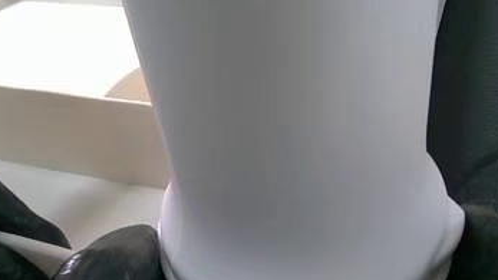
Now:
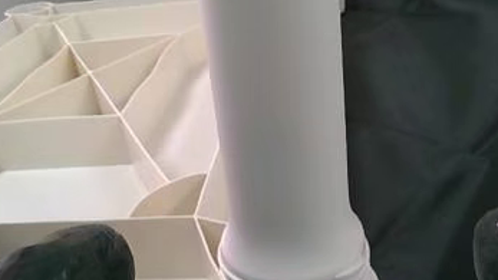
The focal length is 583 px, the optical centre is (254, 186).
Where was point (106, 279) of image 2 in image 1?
on the gripper
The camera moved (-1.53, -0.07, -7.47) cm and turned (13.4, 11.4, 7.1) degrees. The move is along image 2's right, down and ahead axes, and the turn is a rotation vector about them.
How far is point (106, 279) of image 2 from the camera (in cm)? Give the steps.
Match in image 1: it moves with the camera, so can't triangulate
Depth ≈ 8.9 cm
